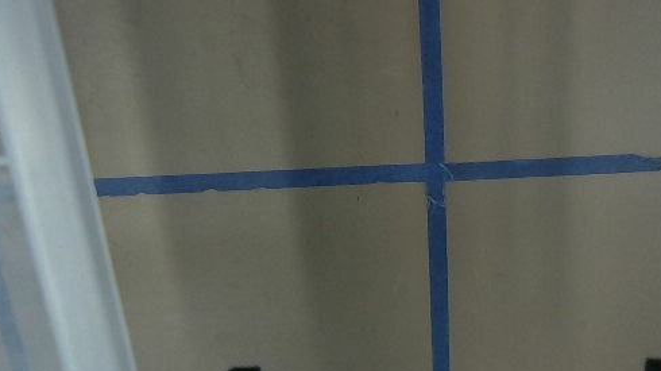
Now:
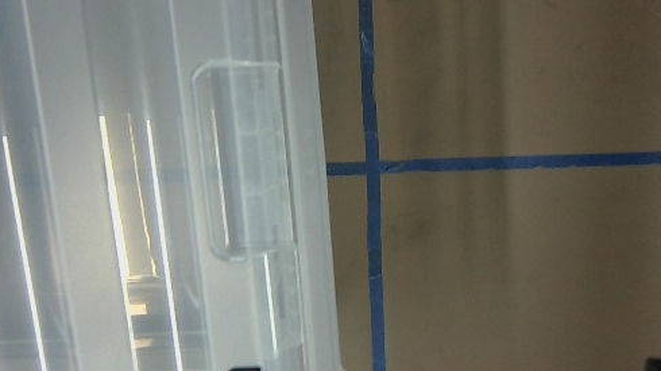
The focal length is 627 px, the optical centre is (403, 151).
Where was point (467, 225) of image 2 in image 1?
[123, 268]
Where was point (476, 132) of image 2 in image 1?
[112, 143]
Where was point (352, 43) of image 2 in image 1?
out of view
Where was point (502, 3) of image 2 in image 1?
out of view
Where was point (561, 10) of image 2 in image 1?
out of view
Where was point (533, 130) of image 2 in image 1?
[195, 137]
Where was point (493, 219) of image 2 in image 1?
[157, 259]
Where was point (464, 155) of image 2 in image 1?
[100, 175]
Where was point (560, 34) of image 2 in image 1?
out of view
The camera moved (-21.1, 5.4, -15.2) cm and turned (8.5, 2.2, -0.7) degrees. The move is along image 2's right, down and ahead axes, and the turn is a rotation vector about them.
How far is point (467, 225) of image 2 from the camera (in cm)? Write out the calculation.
Same point in image 1: (123, 268)
Lens distortion: small
With the camera's turn undone = (123, 268) rotated by (-8.5, -2.2, 0.7) degrees = (79, 367)
Disparity in x = 79 - 467 = -388 px
Pixels from centre = 79 - 403 = -324 px
Depth = (focal length · move right - pixels from centre · move ahead) / disparity = (627 · (-21.1) - (-324) · (-15.2)) / (-388) = (-13229.7 - 4924.8) / (-388) = -18154.5 / (-388) = 46.8 cm
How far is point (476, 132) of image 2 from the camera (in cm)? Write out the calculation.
Same point in image 1: (112, 143)
Lens distortion: small
With the camera's turn undone = (112, 143) rotated by (-8.5, -2.2, 0.7) degrees = (79, 233)
Disparity in x = 79 - 476 = -397 px
Pixels from centre = 79 - 403 = -324 px
Depth = (focal length · move right - pixels from centre · move ahead) / disparity = (627 · (-21.1) - (-324) · (-15.2)) / (-397) = (-13229.7 - 4924.8) / (-397) = -18154.5 / (-397) = 45.7 cm
